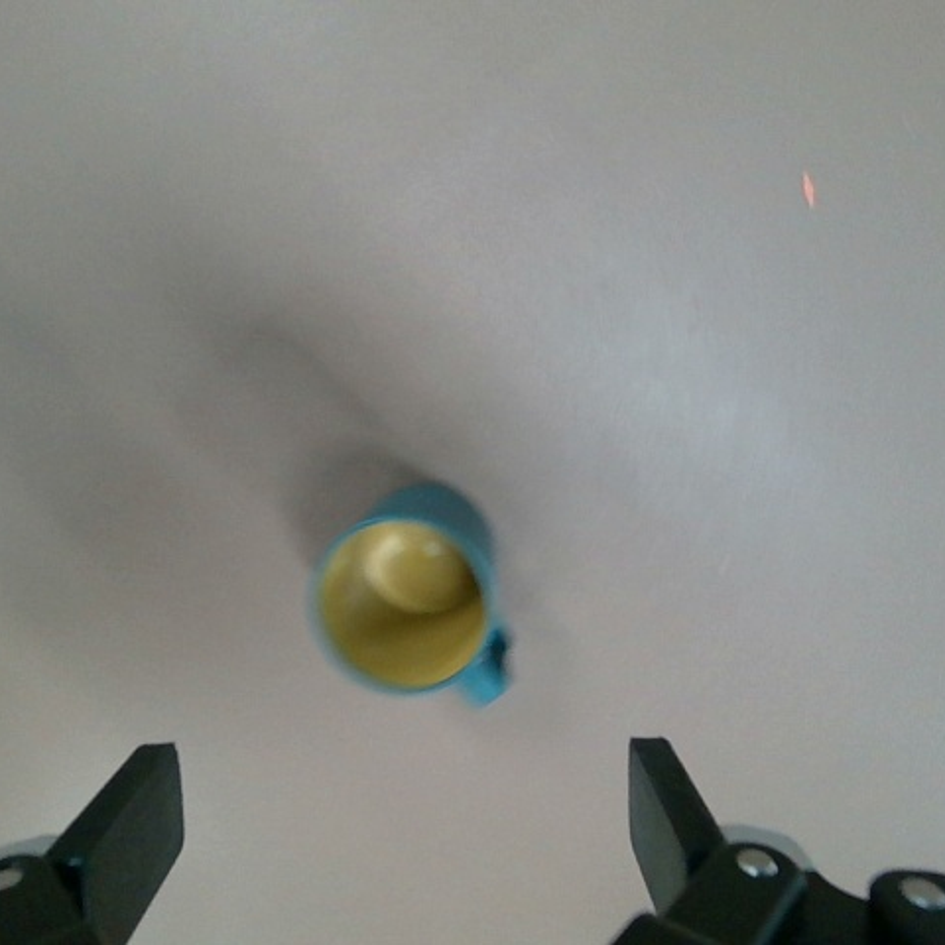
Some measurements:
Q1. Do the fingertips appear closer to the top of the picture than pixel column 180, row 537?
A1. No.

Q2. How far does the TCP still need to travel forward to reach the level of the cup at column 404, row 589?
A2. The cup at column 404, row 589: 9.6in.

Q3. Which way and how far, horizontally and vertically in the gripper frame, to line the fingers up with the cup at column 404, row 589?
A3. To line the gripper up with the cup at column 404, row 589 in its own frame, it should move 0.6in left and 1.2in down.

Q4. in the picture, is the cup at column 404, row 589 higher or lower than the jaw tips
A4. In the picture, the cup at column 404, row 589 appears higher than the jaw tips.

